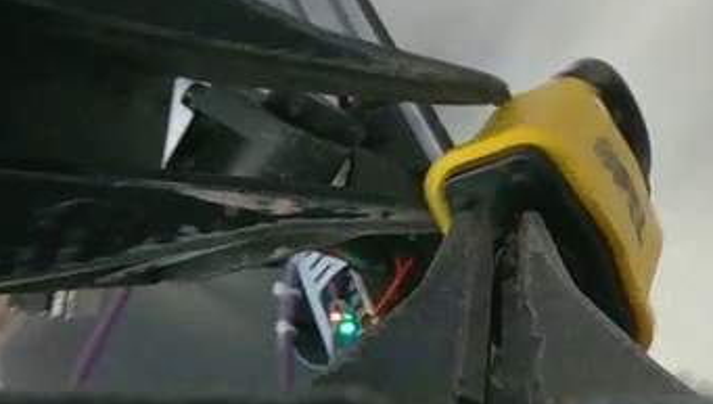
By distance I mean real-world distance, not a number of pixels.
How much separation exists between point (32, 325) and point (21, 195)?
0.72m

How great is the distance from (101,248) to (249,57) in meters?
0.04

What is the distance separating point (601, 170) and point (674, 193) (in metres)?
0.27

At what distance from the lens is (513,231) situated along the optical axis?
134 millimetres

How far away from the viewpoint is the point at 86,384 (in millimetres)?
741

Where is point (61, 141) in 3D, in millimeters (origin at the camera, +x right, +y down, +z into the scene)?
(-55, -12, 183)

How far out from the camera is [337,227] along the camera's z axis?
0.17 m

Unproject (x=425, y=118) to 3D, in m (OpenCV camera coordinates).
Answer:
(0.043, -0.051, 0.546)

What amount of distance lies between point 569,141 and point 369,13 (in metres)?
0.48

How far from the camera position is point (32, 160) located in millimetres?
169

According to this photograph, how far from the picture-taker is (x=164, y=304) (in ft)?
2.28

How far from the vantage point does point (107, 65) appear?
7.51 inches

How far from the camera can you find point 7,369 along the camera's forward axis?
840 mm

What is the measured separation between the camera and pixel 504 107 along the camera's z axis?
16.8cm

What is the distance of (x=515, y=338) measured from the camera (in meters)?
0.09

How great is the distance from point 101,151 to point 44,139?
1.5 centimetres

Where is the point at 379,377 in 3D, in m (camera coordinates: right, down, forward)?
(0.002, 0.016, 0.083)
